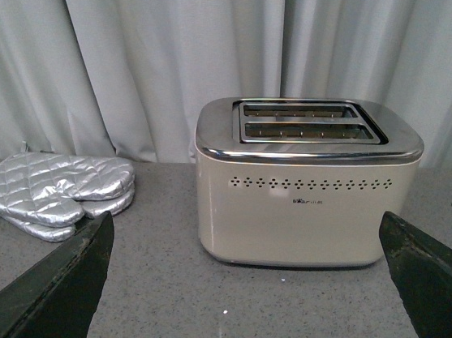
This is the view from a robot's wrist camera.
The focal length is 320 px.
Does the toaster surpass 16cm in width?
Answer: yes
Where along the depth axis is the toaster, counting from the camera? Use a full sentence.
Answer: From where the picture was taken, the toaster is about 33.2cm away.
